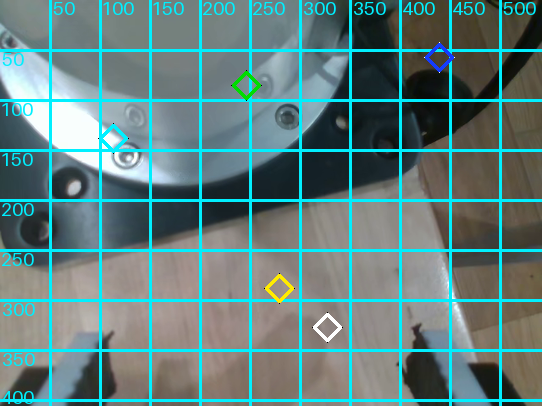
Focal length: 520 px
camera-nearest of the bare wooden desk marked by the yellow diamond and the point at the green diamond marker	the point at the green diamond marker
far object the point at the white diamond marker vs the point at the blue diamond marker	the point at the blue diamond marker
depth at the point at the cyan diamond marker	5.7 in
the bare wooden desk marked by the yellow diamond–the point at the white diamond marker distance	0.8 in
